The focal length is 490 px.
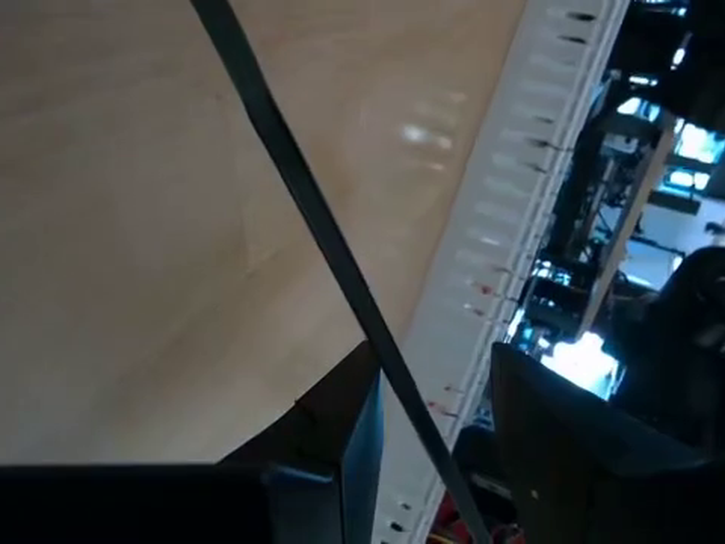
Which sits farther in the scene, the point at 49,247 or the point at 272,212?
the point at 272,212

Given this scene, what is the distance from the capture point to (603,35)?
25.7cm

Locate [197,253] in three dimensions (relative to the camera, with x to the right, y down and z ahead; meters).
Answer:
(-0.035, -0.004, 0.107)

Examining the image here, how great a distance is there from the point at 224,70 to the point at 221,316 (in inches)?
2.25

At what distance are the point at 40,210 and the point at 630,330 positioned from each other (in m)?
0.339

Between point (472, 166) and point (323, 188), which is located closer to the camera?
point (323, 188)

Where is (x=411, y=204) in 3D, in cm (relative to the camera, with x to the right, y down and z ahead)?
(2.2, -3.0, 21.7)

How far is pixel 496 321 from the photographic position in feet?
0.896

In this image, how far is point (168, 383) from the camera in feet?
0.371

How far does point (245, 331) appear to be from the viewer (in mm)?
134

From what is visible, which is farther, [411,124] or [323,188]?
[411,124]

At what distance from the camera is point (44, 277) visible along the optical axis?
0.258 ft

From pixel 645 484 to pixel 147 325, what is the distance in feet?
0.298

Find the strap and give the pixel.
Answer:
(328, 250)

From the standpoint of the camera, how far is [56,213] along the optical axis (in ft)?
0.252

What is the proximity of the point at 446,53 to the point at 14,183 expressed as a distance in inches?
6.45

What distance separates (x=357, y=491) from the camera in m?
0.071

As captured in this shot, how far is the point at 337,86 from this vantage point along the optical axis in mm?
131
